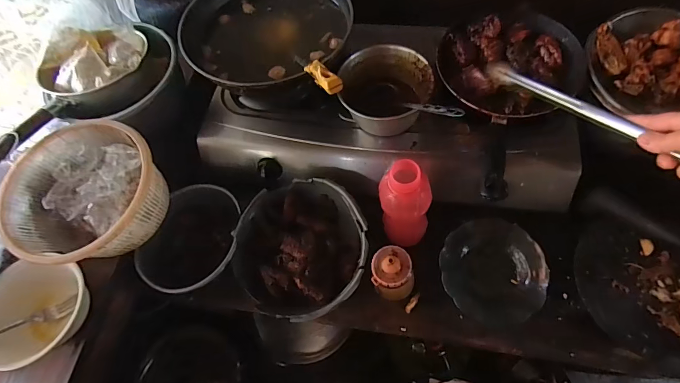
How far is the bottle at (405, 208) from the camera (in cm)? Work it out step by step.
Opposite edges: (399, 159), (414, 245)
Actual size ≈ 13.6 cm
Size in the image = √((414 − 399)² + (245 − 159)²) = 87 px
Focal length ≈ 370 px
Distance from the camera = focal length × actual size / size in the image = 370 × 13.6 / 87 = 57.8 cm
